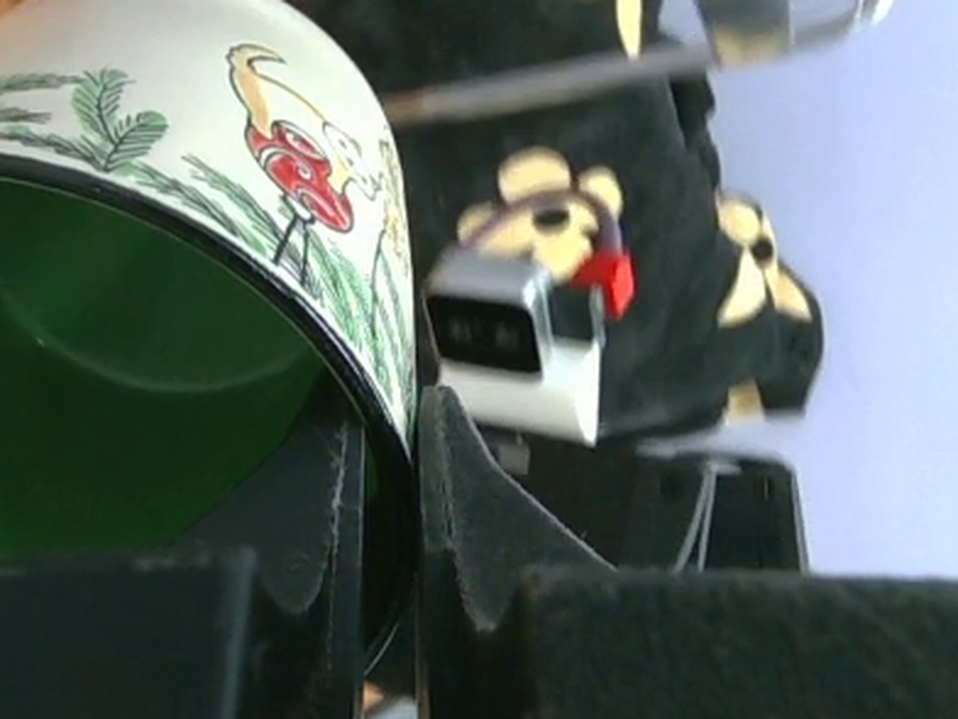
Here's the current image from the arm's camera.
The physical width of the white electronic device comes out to 6.2 cm.
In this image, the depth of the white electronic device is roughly 33.8 cm.
